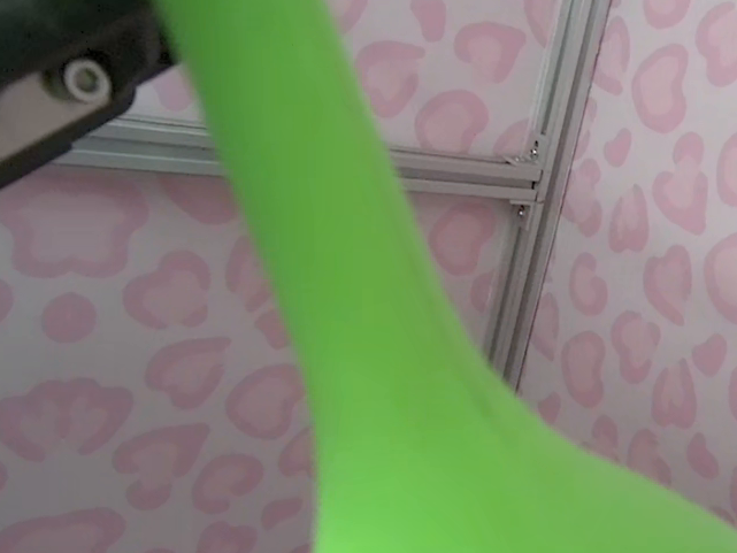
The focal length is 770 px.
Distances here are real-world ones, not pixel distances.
Q: distance between the spot at (586, 325) and the spot at (637, 178)? around 5.8 inches
camera to the spot at (637, 178) distance pls around 26.4 inches
closer to camera: the spot at (586, 325) or the spot at (713, 253)? the spot at (713, 253)
Which of these is closer to the viewer: the spot at (215, 279) or the spot at (2, 156)? the spot at (2, 156)
How far would I have to move to get from the spot at (713, 253) to the spot at (2, 156) in a straight line? around 21.7 inches
How far do you reckon the spot at (215, 279) is from the spot at (116, 285)? around 2.7 inches
What depth does the camera see the spot at (116, 285) at? around 26.9 inches
